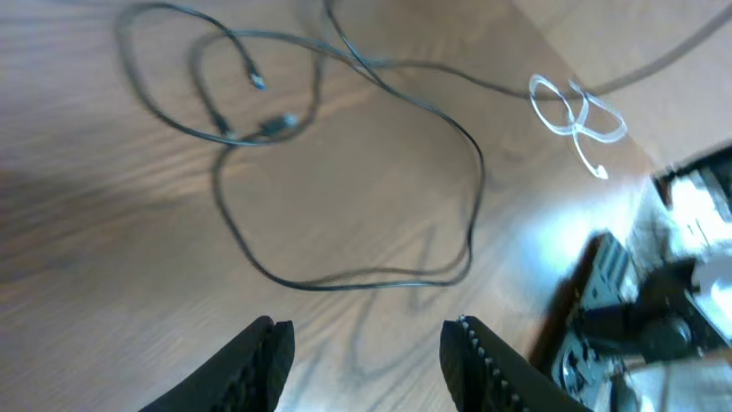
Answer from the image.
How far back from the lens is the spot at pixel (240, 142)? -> Measured from the camera, the spot at pixel (240, 142) is 38.5 centimeters away.
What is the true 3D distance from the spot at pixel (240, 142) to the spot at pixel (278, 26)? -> The spot at pixel (240, 142) and the spot at pixel (278, 26) sit about 18.8 centimeters from each other.
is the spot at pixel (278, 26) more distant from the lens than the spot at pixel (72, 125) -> yes
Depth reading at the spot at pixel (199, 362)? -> From the viewpoint of this photo, the spot at pixel (199, 362) is 29.2 centimeters away.
